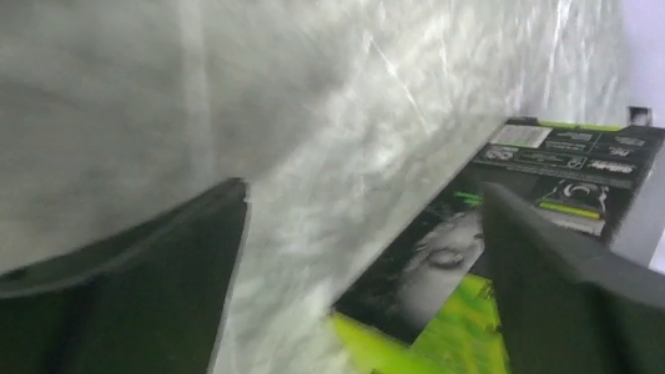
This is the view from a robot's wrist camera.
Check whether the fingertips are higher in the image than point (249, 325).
Yes.

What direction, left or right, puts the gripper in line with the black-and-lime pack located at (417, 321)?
Right.

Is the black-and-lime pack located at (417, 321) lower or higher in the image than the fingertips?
Lower.

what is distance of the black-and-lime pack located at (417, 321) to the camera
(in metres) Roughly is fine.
0.20 meters.

